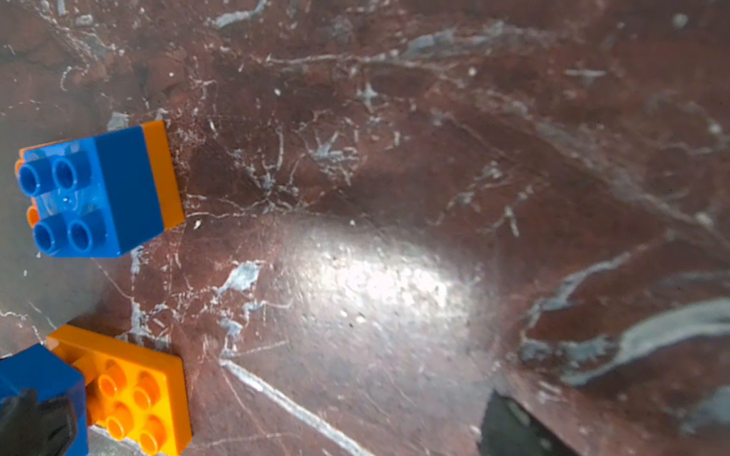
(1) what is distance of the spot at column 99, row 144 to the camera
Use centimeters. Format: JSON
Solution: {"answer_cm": 10.7}
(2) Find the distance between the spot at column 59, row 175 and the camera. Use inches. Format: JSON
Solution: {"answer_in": 4.2}
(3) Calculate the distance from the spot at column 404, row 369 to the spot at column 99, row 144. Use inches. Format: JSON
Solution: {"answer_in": 3.9}
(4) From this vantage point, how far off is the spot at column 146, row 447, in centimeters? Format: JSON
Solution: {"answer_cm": 16.3}
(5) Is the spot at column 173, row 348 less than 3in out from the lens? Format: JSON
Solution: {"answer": false}
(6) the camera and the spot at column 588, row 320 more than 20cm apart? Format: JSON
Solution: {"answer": false}
